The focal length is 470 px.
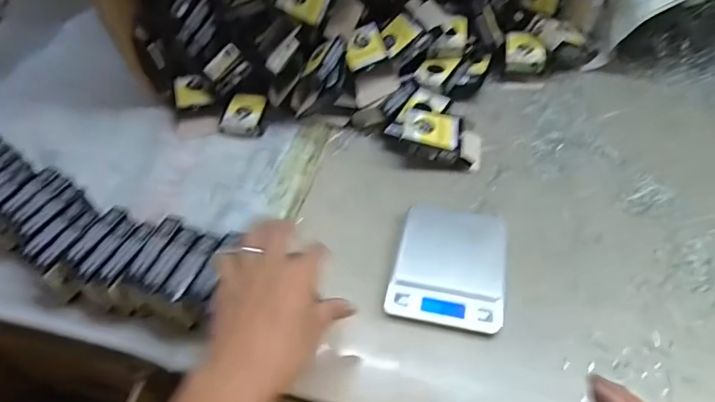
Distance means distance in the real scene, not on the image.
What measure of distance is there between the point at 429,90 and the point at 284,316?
1.308 ft

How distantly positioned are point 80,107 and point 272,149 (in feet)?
0.95

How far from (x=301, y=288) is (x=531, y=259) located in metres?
0.26

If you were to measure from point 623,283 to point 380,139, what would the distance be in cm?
31.2

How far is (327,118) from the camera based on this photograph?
2.046 feet

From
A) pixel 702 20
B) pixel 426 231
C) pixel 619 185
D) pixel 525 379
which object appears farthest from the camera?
pixel 702 20

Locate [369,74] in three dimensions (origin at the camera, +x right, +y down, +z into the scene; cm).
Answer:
(1.5, -15.8, 58.4)

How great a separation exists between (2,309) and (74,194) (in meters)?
0.14

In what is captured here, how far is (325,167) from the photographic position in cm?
57.0

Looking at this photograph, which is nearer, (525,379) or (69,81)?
(525,379)

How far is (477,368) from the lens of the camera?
1.333 ft

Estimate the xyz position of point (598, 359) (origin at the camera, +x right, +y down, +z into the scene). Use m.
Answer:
(0.207, 0.137, 0.401)

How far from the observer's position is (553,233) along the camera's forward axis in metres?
0.49

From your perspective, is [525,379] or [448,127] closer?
[525,379]

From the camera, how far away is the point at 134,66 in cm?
58.8

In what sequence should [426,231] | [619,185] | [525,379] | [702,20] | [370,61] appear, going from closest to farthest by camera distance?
[525,379]
[426,231]
[619,185]
[370,61]
[702,20]

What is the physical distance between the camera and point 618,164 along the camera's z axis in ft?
1.77

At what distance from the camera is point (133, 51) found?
0.59 meters

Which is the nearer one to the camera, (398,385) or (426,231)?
(398,385)

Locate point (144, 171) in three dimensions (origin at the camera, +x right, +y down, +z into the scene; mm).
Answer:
(-258, -35, 564)

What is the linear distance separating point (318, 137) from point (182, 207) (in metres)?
0.19

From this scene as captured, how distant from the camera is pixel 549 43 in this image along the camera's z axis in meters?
0.63

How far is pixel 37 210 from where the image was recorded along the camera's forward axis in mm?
464
